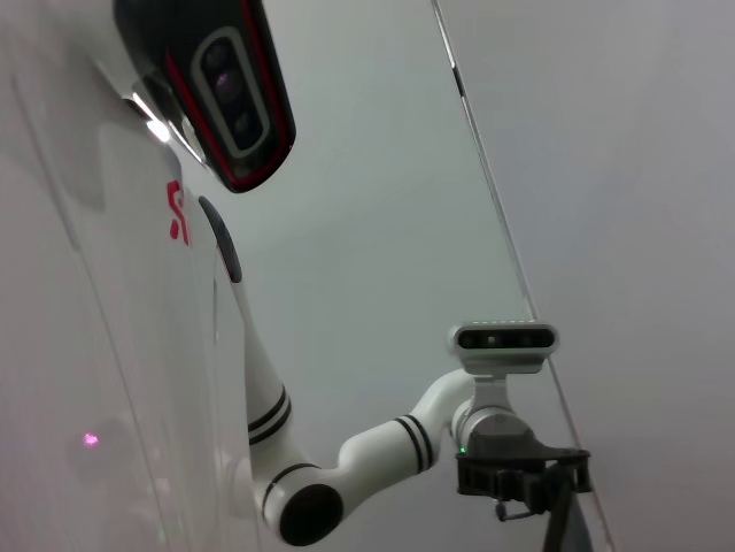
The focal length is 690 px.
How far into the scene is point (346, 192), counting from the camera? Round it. Roughly 88 centimeters.
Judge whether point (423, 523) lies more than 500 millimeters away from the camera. Yep
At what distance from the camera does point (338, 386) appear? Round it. It's about 83 centimeters away.
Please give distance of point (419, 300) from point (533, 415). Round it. Straight line: 19 centimeters.
